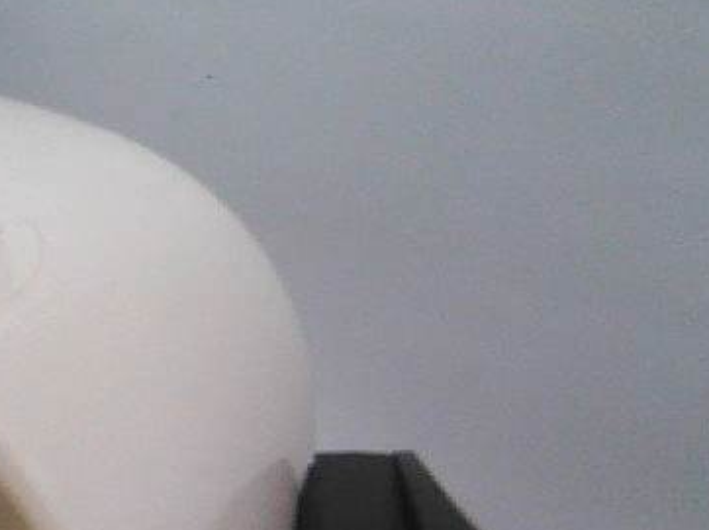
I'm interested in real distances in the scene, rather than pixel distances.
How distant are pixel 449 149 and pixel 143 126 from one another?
0.494 meters

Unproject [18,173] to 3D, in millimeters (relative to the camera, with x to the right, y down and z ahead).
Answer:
(-37, -10, 104)

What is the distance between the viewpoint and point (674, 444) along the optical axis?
1163mm

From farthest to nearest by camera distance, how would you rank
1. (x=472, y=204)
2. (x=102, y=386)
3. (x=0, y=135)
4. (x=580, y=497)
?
1. (x=472, y=204)
2. (x=580, y=497)
3. (x=0, y=135)
4. (x=102, y=386)

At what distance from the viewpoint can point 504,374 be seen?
48.33 inches

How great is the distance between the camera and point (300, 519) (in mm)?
109

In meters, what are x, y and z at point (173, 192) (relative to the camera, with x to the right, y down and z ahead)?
(-0.024, -0.010, 0.127)

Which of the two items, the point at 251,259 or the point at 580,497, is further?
the point at 580,497

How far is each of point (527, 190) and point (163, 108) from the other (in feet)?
1.988

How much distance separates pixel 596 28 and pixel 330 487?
1644 millimetres

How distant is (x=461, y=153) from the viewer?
1486 millimetres

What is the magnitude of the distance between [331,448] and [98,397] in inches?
43.05

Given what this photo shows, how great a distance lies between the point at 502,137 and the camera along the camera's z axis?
1.502 metres

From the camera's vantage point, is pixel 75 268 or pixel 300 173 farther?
pixel 300 173

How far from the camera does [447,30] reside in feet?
5.497

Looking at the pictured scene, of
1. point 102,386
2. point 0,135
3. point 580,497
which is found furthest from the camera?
point 580,497

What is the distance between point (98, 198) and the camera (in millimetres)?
108

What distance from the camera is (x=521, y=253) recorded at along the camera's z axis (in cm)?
135.3

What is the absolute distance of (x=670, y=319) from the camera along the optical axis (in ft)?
4.199

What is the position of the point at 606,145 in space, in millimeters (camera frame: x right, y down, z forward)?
(369, -177, 1481)

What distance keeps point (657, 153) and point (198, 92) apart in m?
0.723

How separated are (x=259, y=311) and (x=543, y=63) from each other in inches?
61.09

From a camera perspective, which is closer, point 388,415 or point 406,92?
point 388,415
